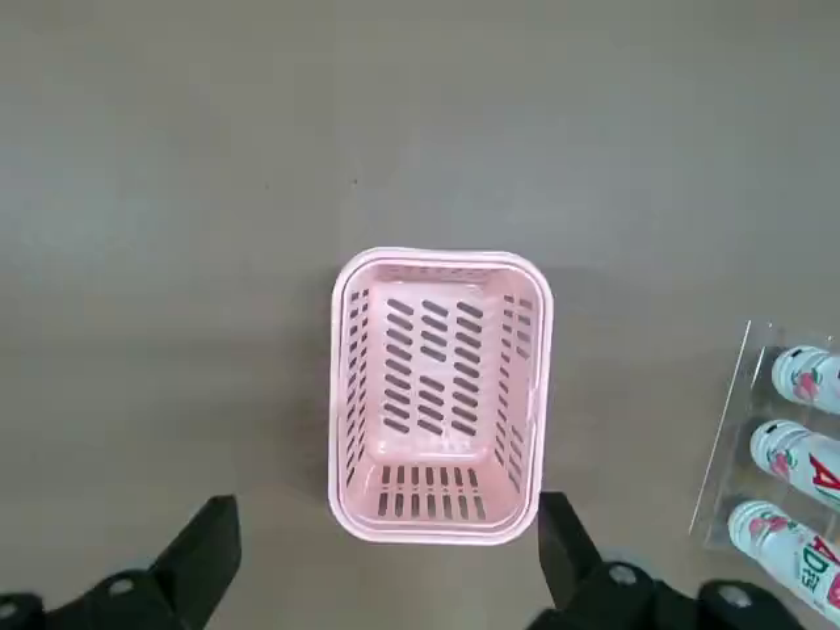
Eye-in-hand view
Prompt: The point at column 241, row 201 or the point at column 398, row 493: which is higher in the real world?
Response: the point at column 398, row 493

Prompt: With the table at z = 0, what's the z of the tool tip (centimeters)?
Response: 45.9 centimeters

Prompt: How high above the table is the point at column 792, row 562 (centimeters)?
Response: 12.6 centimeters

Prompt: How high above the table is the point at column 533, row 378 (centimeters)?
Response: 14.4 centimeters

